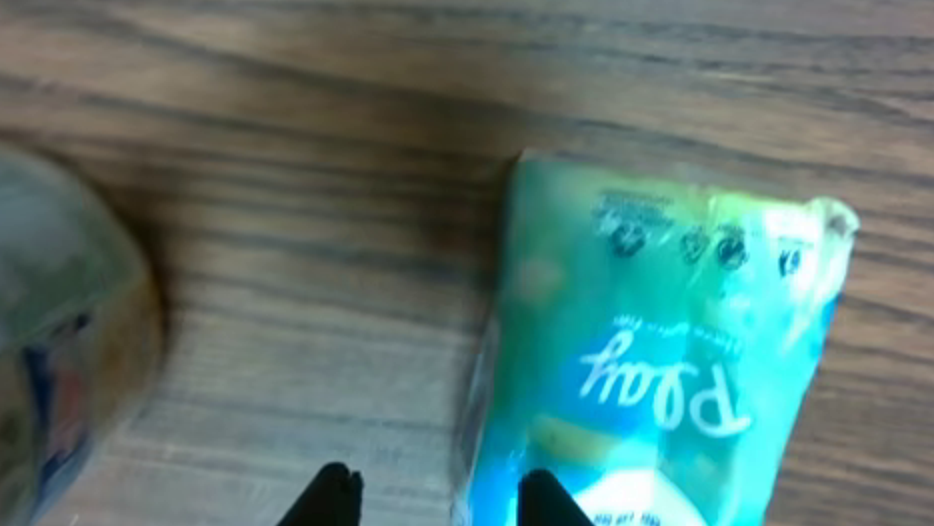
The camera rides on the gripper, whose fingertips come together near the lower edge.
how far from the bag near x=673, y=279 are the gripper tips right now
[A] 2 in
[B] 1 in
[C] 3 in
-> A
